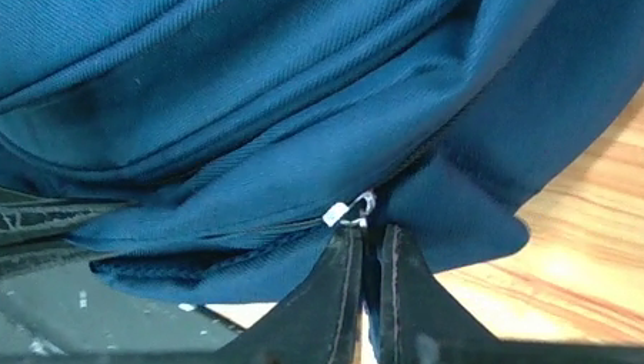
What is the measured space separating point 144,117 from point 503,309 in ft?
0.402

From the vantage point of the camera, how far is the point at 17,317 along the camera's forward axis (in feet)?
1.133

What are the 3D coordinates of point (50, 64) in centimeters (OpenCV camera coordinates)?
(-7.0, -3.0, 16.3)

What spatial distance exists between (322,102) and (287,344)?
78 mm

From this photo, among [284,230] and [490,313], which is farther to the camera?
[490,313]

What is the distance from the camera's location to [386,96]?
5.42 inches

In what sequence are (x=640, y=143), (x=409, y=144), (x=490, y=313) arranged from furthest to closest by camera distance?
(x=490, y=313) > (x=640, y=143) > (x=409, y=144)

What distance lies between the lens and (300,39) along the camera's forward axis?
5.46 inches

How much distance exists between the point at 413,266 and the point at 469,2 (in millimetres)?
65

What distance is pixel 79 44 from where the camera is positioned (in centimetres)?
15.5

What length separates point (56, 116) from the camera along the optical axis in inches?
7.47

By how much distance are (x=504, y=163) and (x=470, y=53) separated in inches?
1.65

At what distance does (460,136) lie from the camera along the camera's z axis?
15.2cm

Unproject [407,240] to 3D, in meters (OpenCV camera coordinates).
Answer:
(0.018, 0.012, 0.129)

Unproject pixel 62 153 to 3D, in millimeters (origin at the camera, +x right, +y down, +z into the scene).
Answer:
(-80, -9, 197)

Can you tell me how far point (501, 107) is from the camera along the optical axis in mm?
150

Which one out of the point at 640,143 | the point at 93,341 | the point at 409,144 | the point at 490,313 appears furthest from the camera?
the point at 93,341

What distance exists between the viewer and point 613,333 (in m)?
0.173

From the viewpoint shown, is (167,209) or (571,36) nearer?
(571,36)

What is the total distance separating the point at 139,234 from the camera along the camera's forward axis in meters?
0.174

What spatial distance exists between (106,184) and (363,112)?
97mm

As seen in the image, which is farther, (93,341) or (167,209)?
(93,341)

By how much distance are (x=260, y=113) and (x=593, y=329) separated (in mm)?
115
